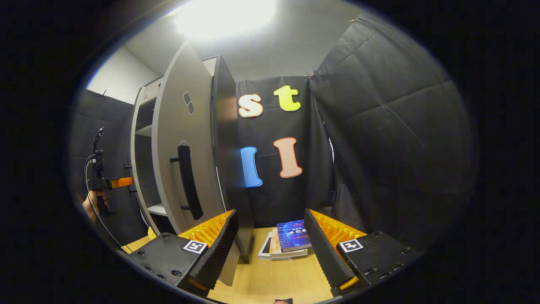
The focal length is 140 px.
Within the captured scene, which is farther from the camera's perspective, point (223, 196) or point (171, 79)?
point (223, 196)

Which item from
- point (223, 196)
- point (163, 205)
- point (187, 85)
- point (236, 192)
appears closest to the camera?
point (163, 205)

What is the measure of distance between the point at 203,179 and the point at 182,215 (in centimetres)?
12.7

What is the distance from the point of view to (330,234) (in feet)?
0.28

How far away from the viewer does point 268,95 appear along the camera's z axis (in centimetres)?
98.1

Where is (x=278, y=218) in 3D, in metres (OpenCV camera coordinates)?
(0.056, 0.530, 0.901)

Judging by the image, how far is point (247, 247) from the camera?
1.419 feet

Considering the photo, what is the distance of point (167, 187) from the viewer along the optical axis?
15.9 centimetres

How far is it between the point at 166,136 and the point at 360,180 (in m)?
0.85

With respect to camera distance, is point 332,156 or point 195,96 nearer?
point 195,96

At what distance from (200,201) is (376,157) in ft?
2.22

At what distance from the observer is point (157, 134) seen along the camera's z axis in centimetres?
14.9

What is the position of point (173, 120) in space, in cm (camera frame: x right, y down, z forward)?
(-17.8, -7.2, 19.1)

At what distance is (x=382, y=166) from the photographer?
444mm

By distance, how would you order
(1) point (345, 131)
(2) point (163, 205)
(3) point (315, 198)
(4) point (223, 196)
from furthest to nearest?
(3) point (315, 198) > (1) point (345, 131) > (4) point (223, 196) > (2) point (163, 205)

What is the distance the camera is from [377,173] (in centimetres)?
48.5

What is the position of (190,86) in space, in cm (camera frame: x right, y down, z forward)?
(-19.5, -18.8, 24.3)

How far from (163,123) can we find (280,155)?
812 millimetres

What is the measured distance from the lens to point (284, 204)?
2.985 feet

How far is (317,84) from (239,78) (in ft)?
2.12

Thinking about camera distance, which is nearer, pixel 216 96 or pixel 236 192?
pixel 216 96

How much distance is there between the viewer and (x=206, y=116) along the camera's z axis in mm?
352

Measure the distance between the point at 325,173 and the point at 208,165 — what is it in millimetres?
823
